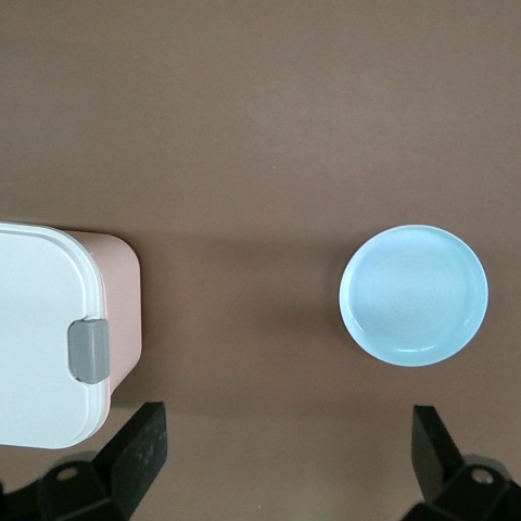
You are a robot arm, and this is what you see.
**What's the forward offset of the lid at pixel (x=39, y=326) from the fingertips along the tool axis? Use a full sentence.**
The approach depth from the fingertips to the lid at pixel (x=39, y=326) is about 0.251m.

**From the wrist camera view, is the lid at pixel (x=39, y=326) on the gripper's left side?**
Yes.

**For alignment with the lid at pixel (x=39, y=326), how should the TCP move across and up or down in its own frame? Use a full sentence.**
Aligning the claw with the lid at pixel (x=39, y=326) in the gripper's frame takes 0.267m to the left and 0.033m down.

